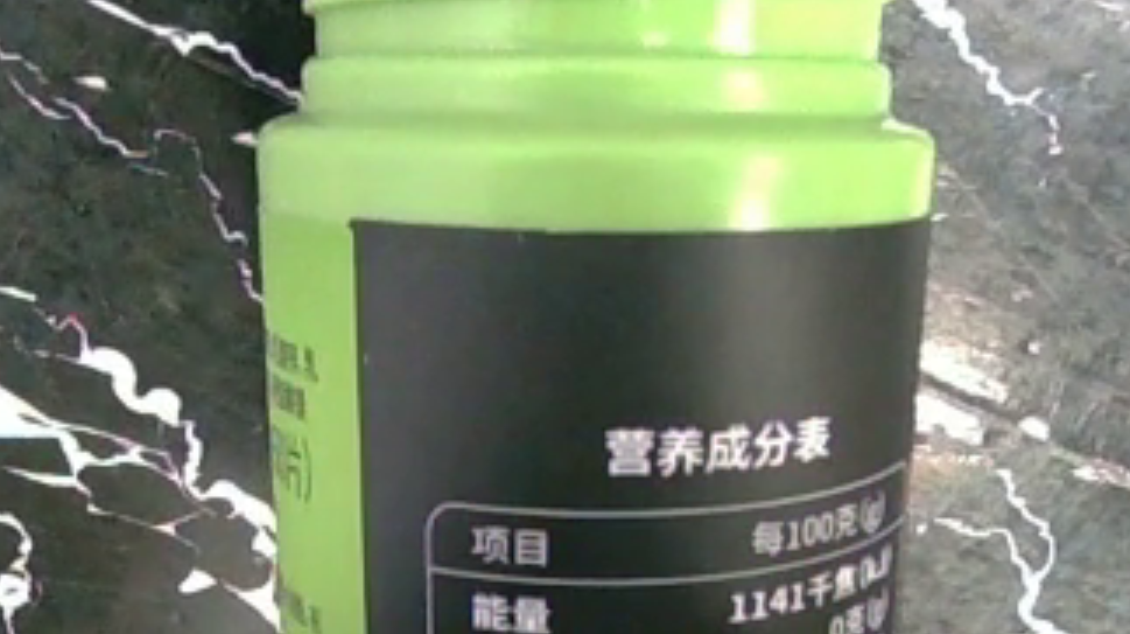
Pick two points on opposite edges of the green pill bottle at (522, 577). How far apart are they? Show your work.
True span: about 4.5 cm
Edges: (281, 577), (893, 577)
Apparent span = 893 - 281 = 612 px
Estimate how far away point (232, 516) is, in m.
0.176
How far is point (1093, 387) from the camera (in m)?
0.169
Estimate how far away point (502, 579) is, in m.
0.087
